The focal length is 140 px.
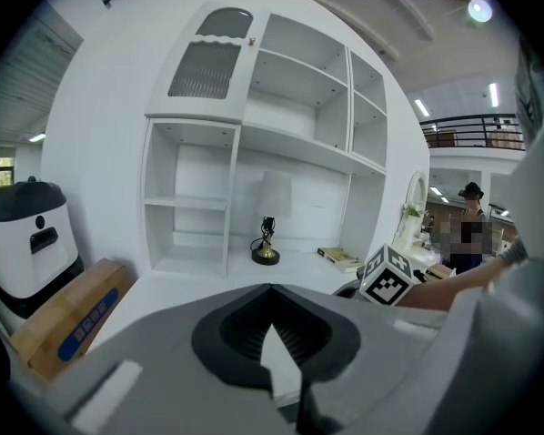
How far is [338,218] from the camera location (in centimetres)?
82.9

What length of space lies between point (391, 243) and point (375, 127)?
3.676 ft

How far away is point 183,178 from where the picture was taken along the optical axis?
0.546m

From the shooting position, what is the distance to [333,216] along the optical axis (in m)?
0.812

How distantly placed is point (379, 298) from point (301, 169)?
64.7cm

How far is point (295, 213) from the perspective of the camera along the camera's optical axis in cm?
73.4

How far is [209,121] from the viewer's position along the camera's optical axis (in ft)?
1.058

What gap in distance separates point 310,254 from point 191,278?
0.610m

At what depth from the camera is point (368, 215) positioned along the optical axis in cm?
64.8

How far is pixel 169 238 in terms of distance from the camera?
519mm

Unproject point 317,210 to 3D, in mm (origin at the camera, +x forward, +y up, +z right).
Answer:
(770, 39, 259)

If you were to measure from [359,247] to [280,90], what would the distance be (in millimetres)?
909

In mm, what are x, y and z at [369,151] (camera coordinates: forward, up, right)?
(623, 363, 539)

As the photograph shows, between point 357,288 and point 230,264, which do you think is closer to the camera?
point 357,288

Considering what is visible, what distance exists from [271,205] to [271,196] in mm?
34

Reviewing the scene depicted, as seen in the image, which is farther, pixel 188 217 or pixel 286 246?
pixel 286 246

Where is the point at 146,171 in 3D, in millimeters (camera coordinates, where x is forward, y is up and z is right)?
(304, 134, -367)

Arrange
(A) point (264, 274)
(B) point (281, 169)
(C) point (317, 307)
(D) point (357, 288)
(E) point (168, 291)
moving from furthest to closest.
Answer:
(B) point (281, 169)
(A) point (264, 274)
(E) point (168, 291)
(D) point (357, 288)
(C) point (317, 307)

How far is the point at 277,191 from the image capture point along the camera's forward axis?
0.502 meters

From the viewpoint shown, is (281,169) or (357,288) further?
(281,169)

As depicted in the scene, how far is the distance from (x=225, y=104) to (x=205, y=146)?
0.929 feet

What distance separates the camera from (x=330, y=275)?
1.850 feet

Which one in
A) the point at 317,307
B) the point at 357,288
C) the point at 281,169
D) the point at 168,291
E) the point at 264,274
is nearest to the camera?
the point at 317,307
